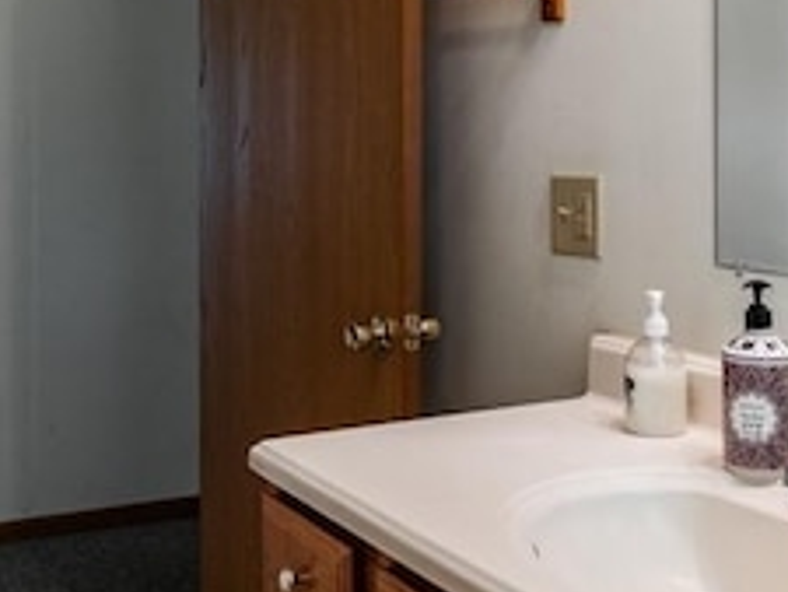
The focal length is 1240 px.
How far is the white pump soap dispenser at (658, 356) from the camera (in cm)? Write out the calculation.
Endpoints: (656, 290), (655, 437)
Physical span ≈ 17.5 cm
Span in the image = sqrt((656 - 655)^2 + (437 - 290)^2) = 147 px
Distance = focal length * physical span / span in the image = 1240 * 17.5 / 147 = 147.6 cm
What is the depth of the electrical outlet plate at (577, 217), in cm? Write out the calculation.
Endpoints: (574, 175), (574, 258)
Physical span ≈ 12.2 cm
Span in the image = 258 - 175 = 83 px
Distance = focal length * physical span / span in the image = 1240 * 12.2 / 83 = 182.3 cm
